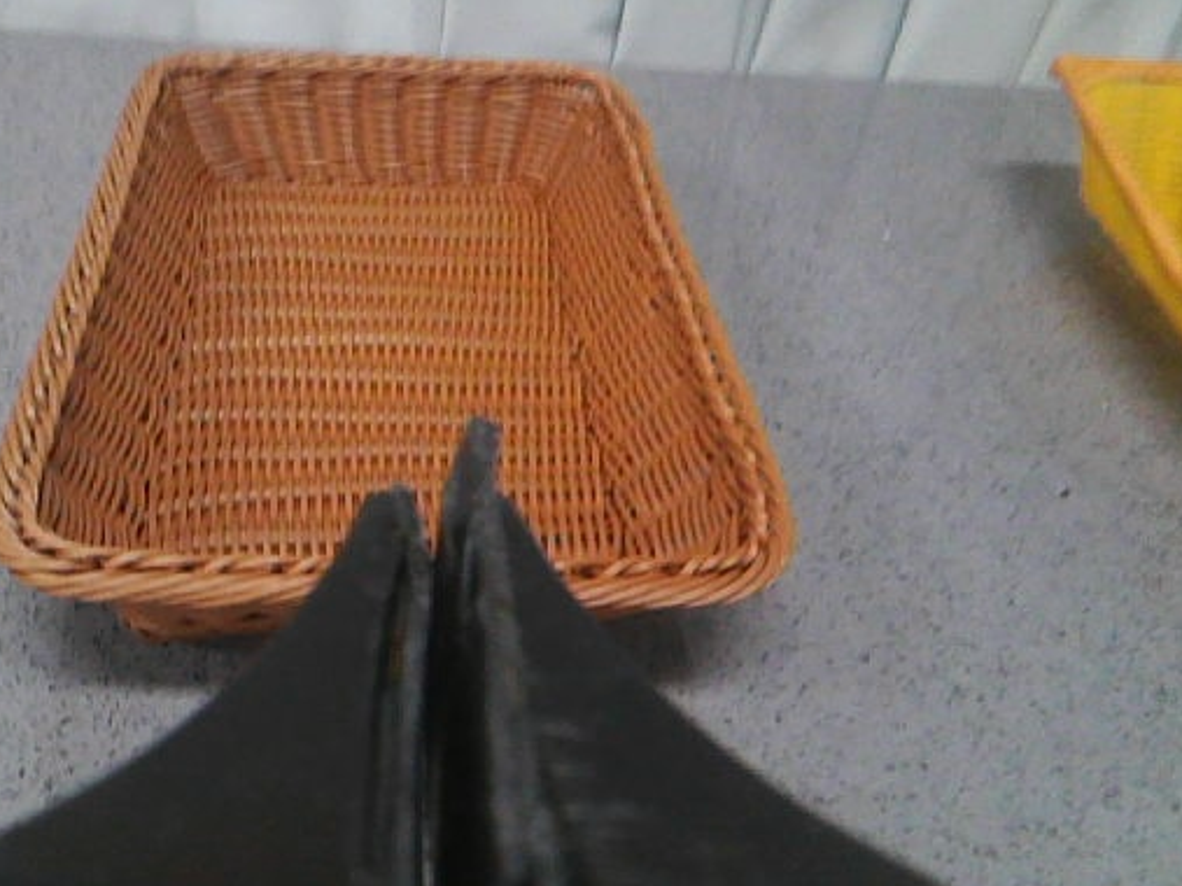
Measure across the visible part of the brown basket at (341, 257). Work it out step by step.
True size ≈ 24.5 cm
Opposite edges: (35, 354), (715, 315)
Apparent size = sqrt((715 - 35)^2 + (354 - 315)^2) = 681 px
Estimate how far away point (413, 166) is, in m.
0.601
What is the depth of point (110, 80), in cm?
69.0
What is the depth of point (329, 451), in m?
0.436
